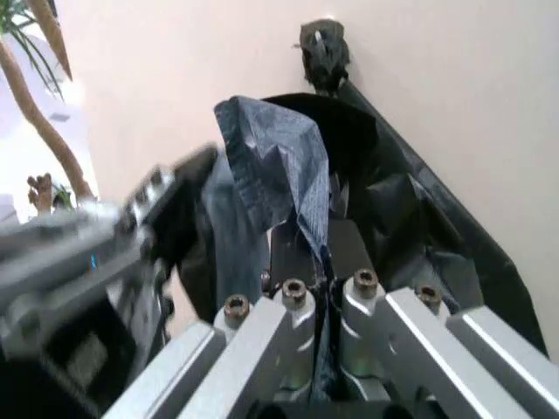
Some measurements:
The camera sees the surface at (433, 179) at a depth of 364 mm.
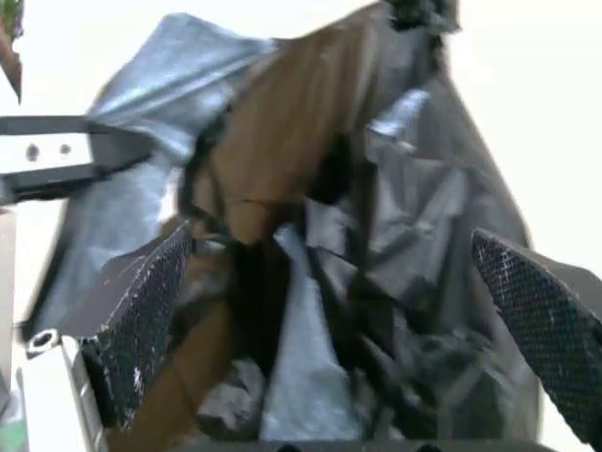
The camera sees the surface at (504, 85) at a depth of 291 mm.
